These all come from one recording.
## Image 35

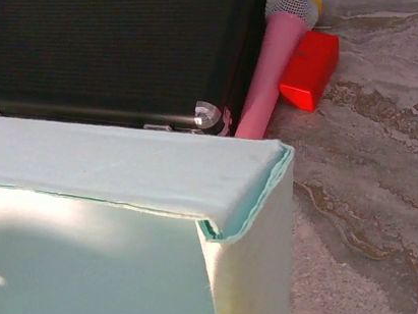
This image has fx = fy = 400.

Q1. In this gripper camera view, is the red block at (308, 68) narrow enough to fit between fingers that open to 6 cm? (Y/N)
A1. Y

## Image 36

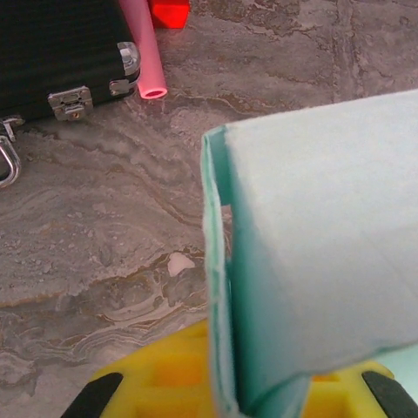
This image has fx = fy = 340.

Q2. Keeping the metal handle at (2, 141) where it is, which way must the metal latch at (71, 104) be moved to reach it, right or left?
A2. Left

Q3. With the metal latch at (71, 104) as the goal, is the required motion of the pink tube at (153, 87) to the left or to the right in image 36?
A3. Left

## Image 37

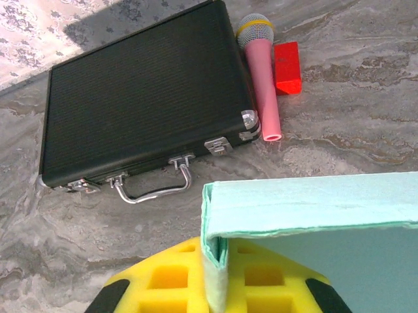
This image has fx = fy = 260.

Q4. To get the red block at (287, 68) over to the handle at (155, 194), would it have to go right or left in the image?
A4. Left

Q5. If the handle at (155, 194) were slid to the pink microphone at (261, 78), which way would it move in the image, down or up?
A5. Up

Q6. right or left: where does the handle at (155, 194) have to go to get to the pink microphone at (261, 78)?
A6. Right

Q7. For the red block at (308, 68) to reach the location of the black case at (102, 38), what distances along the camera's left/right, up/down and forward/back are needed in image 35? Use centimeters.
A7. Left by 18.3 cm; up by 3.8 cm; forward by 2.6 cm

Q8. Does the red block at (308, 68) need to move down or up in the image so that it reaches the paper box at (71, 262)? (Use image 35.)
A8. Down

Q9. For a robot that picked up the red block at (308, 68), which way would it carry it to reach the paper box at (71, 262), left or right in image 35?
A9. Left

